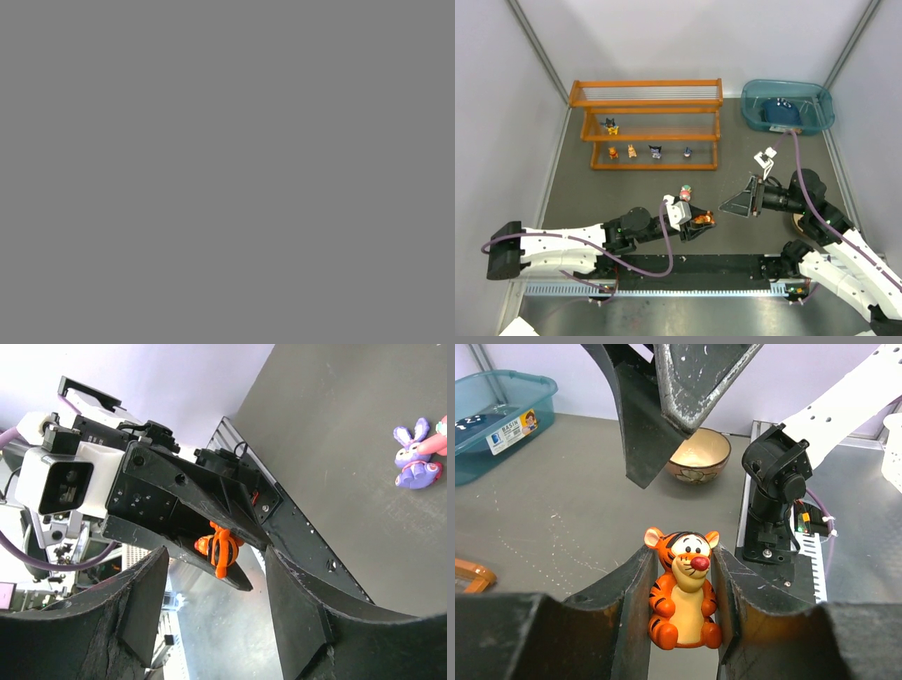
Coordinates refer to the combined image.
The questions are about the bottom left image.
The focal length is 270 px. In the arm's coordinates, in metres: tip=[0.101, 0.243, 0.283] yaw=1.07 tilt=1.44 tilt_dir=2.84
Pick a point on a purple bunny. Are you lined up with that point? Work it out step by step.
Purple bunny: pixel (413, 456)
Going straight down, the gripper lands at: (428, 599)
Gap right in the picture: about 0.042 m (as if seen from straight overhead; perspective puts the point's pixel left of the landing spot)
Gap up in the picture: about 0.151 m
Picture right, in the arm's axes = (cos(yaw), sin(yaw)) = (cos(1.07), sin(1.07)) = (0.480, 0.877)
Picture up, in the arm's axes = (-sin(yaw), cos(yaw)) = (-0.877, 0.480)
Move = gap right * picture right + gap up * picture up = 0.042 * (0.480, 0.877) + 0.151 * (-0.877, 0.480) = (-0.112, 0.109) m
Goal = tip + move = (0.101, 0.243) + (-0.112, 0.109) = (-0.011, 0.352) m
Length of the move = sqrt((-0.112)^2 + 0.109^2) = 0.156 m
Lined up (within 0.02 m)? 0.156 >= 0.02, so no
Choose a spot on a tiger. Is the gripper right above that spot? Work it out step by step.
Tiger: pixel (221, 547)
Going straight down, the gripper lands at: (428, 599)
Gap right in the picture: about -0.025 m
Gap up in the picture: about 0.014 m
Picture right, in the arm's axes = (cos(yaw), sin(yaw)) = (cos(1.07), sin(1.07)) = (0.480, 0.877)
Picture up, in the arm's axes = (-sin(yaw), cos(yaw)) = (-0.877, 0.480)
Move = gap right * picture right + gap up * picture up = -0.025 * (0.480, 0.877) + 0.014 * (-0.877, 0.480) = (-0.024, -0.015) m
Goal = tip + move = (0.101, 0.243) + (-0.024, -0.015) = (0.077, 0.228) m
Length of the move = sqrt((-0.024)^2 + (-0.015)^2) = 0.028 m
Lined up (within 0.02 m)? 0.028 >= 0.02, so no
